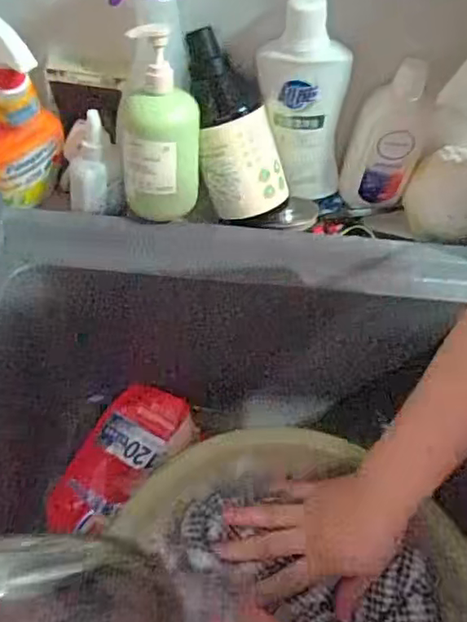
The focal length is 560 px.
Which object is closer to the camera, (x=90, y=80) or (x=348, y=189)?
(x=90, y=80)

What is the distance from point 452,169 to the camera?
0.624m

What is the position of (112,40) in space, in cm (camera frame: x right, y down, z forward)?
(-13.3, -29.6, 57.5)

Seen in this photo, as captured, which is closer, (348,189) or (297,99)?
(297,99)

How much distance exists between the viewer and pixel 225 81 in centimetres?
56.2

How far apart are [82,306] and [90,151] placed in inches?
6.49

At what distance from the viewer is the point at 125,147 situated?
0.523m

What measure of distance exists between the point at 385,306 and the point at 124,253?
27.9 cm

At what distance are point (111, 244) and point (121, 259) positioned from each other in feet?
0.069

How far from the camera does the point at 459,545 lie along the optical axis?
1.770 feet

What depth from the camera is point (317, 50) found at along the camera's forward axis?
20.45 inches

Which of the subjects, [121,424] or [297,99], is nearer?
[297,99]

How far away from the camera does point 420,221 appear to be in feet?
2.140

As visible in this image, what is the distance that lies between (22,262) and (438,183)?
0.460m

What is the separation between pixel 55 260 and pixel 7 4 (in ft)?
0.891

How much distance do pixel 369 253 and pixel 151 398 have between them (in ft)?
0.983

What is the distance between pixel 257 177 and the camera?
586mm

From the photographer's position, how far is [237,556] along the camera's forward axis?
56.8 cm

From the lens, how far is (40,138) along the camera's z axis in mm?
549

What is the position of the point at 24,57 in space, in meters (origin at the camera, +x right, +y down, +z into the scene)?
(-0.170, -0.206, 0.426)

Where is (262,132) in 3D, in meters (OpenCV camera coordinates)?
(0.030, -0.187, 0.568)
